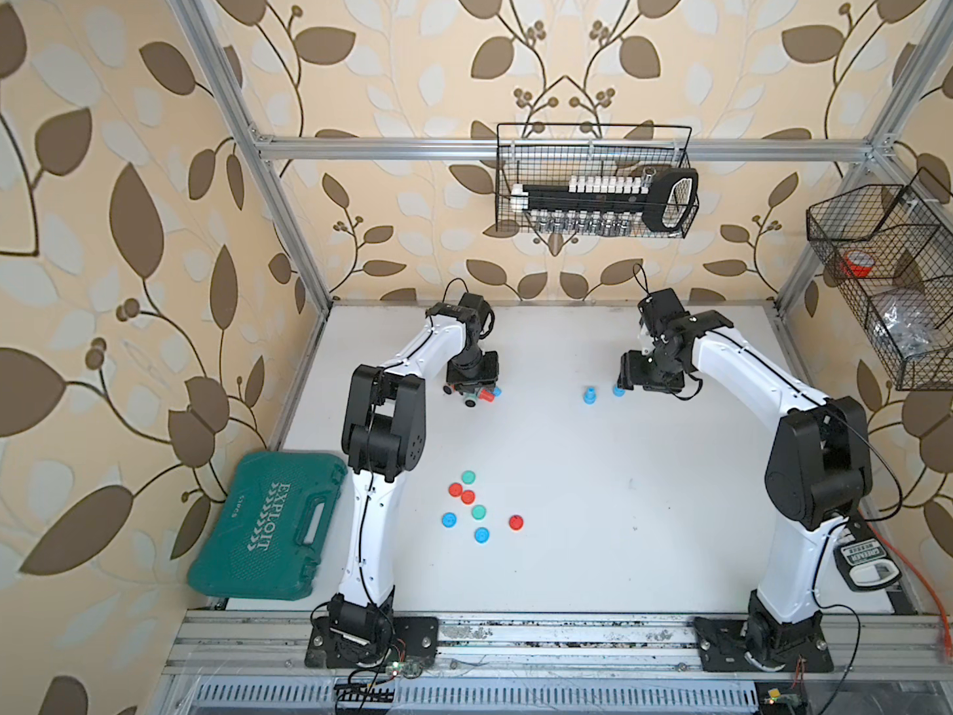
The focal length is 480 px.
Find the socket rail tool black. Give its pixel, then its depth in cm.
(662, 200), 85.1 cm
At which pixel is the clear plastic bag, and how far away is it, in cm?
(913, 337), 72.3 cm
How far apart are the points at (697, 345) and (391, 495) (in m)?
0.46
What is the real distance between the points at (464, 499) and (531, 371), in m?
0.32
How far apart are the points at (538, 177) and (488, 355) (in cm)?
36.9
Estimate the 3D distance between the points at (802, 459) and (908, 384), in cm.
55.2
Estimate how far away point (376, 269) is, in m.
1.19
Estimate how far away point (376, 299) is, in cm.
126.0
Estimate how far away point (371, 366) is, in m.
0.63
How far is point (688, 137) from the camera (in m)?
0.89
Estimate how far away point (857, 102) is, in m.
0.88
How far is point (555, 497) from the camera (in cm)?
91.0
